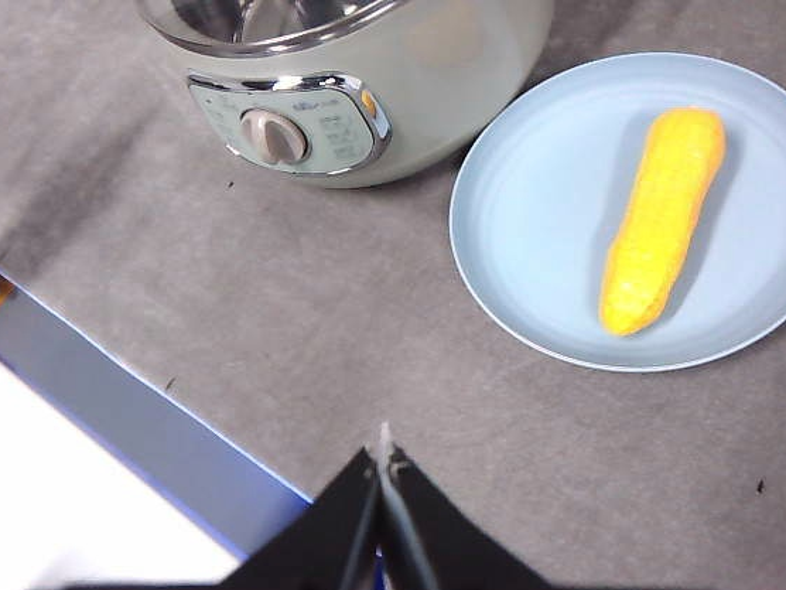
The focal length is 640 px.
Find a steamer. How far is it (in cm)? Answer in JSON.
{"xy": [344, 85], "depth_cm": 33.1}
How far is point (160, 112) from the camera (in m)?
0.54
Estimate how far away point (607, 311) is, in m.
0.33
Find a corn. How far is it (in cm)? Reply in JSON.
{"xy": [660, 218], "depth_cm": 32.6}
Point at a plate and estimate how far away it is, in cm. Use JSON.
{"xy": [540, 186], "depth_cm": 39.3}
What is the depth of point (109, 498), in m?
0.41
